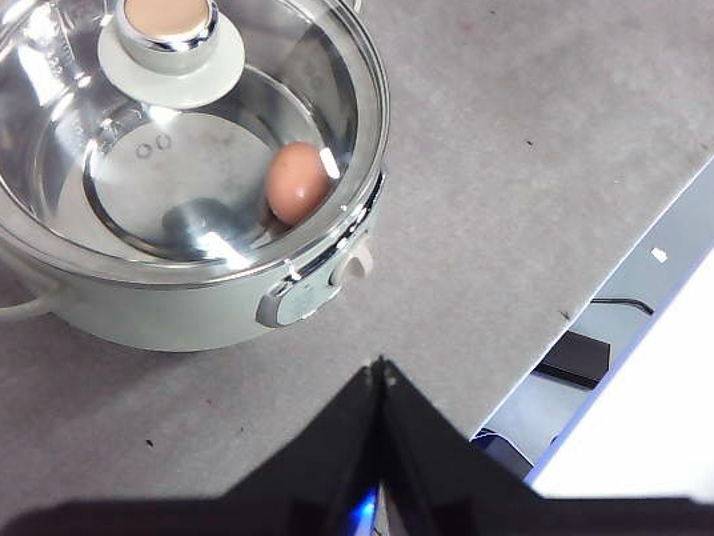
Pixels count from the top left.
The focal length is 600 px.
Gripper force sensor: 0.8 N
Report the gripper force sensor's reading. 0.8 N
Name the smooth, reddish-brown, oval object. an egg
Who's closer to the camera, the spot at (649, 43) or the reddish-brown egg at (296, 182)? the reddish-brown egg at (296, 182)
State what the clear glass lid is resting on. the pot
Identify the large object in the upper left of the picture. It is a pale green electric cooking pot with a glass lid.
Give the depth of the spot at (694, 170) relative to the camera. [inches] 22.2 inches
